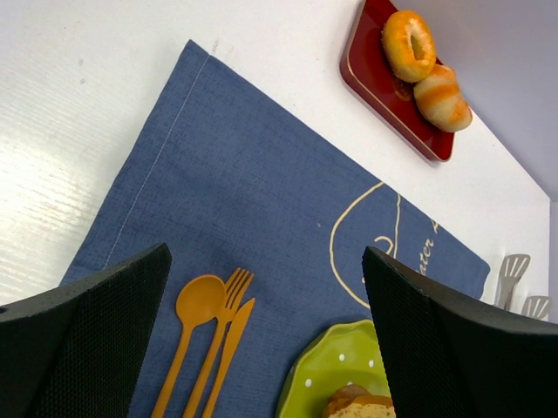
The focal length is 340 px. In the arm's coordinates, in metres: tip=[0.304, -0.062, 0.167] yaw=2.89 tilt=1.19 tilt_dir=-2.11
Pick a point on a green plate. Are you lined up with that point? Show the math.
Green plate: at (343, 356)
Where the gripper would land, going straight down: (161, 265)
Offset right in the picture ≈ 0.197 m
Offset up in the picture ≈ -0.089 m
Picture right, in the arm's axes = (cos(yaw), sin(yaw)) = (cos(2.89), sin(2.89)) = (-0.969, 0.249)
Picture up, in the arm's axes = (-sin(yaw), cos(yaw)) = (-0.249, -0.969)
Move = offset right · picture right + offset up · picture up = 0.197 · (-0.969, 0.249) + (-0.089) · (-0.249, -0.969) = (-0.169, 0.135) m
Target = tip + move = (0.304, -0.062) + (-0.169, 0.135) = (0.135, 0.073) m
Distance to move = √((-0.169)² + 0.135²) = 0.216 m
Lined up (within 0.02 m)? 0.216 ≥ 0.02, so no
